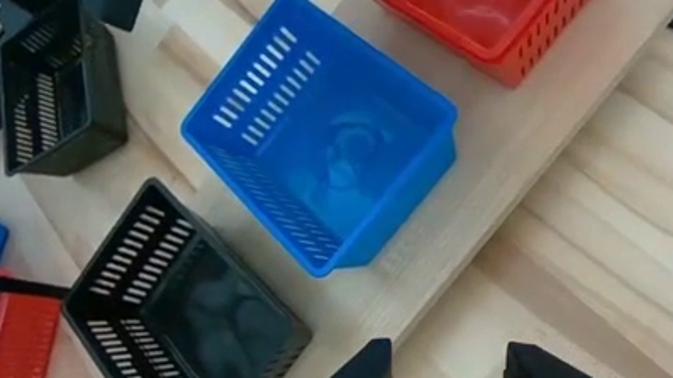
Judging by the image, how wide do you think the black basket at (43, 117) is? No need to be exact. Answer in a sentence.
The width across the black basket at (43, 117) works out to 118 millimetres.

